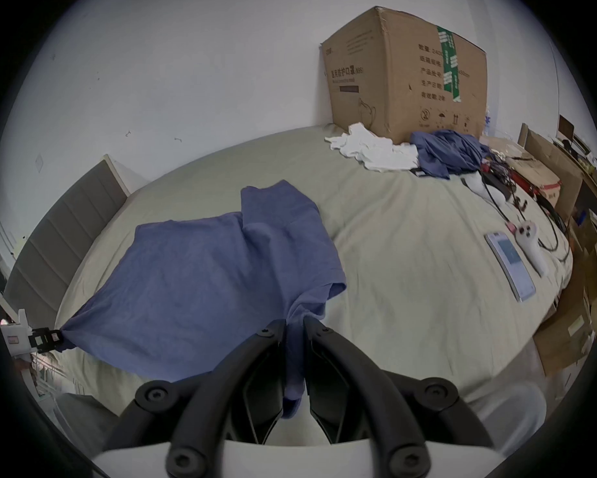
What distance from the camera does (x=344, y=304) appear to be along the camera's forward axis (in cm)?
21.3

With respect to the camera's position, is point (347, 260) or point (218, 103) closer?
point (347, 260)

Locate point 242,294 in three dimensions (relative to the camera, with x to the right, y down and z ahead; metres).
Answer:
(-0.074, 0.074, 0.230)

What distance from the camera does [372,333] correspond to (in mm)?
181

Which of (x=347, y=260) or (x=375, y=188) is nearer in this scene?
(x=347, y=260)

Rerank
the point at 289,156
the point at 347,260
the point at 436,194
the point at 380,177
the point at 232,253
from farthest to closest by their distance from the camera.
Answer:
the point at 289,156 → the point at 380,177 → the point at 436,194 → the point at 232,253 → the point at 347,260

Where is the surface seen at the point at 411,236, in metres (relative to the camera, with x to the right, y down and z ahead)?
(0.185, -0.004, 0.265)

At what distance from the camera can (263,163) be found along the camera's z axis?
0.593m

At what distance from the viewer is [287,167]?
1.725ft

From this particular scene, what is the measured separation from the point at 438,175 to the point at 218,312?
566mm

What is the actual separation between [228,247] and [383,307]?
24.7 cm

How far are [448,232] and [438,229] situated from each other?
2.0 cm

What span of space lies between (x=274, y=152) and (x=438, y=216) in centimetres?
59.5

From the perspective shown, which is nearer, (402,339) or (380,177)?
(402,339)

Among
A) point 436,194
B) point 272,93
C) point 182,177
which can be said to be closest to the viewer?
point 436,194

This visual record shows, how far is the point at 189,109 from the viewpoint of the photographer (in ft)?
2.462

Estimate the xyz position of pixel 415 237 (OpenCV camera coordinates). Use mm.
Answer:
(191, -3, 263)

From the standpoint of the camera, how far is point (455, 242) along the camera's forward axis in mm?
236

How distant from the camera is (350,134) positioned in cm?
57.9

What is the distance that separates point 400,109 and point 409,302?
534 millimetres

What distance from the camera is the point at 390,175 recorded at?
0.408 meters

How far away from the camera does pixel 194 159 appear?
0.973 m

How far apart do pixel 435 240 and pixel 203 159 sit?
42.64 inches
